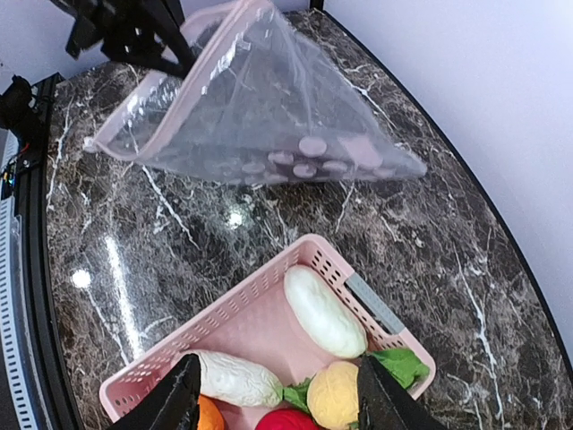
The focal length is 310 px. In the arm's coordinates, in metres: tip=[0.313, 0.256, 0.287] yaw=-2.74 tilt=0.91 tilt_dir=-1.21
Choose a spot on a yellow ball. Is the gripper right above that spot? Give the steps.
Yellow ball: pixel (333, 390)
Where the gripper would land: (269, 361)
Offset right in the image ≈ 0.062 m
Offset up in the image ≈ -0.031 m
Image right, in the arm's axes = (cos(yaw), sin(yaw)) = (cos(-2.74), sin(-2.74)) = (-0.920, -0.391)
Image up, in the arm's axes = (-sin(yaw), cos(yaw)) = (0.391, -0.920)
Move = offset right × image right + offset up × image up = 0.062 × (-0.920, -0.391) + (-0.031) × (0.391, -0.920) = (-0.069, 0.004) m
Goal = tip + move = (0.313, 0.256) + (-0.069, 0.004) = (0.244, 0.260) m
Distance to move = √((-0.069)² + 0.004²) = 0.069 m
Lined up (within 0.02 m)? 0.069 ≥ 0.02, so no
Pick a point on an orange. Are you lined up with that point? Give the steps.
Orange: pixel (206, 403)
Where the gripper would land: (269, 361)
Offset right in the image ≈ -0.068 m
Offset up in the image ≈ -0.049 m
Image right, in the arm's axes = (cos(yaw), sin(yaw)) = (cos(-2.74), sin(-2.74)) = (-0.920, -0.391)
Image up, in the arm's axes = (-sin(yaw), cos(yaw)) = (0.391, -0.920)
Move = offset right × image right + offset up × image up = -0.068 × (-0.920, -0.391) + (-0.049) × (0.391, -0.920) = (0.043, 0.072) m
Goal = tip + move = (0.313, 0.256) + (0.043, 0.072) = (0.356, 0.328) m
Distance to move = √(0.043² + 0.072²) = 0.084 m
Lined up (within 0.02 m)? 0.084 ≥ 0.02, so no
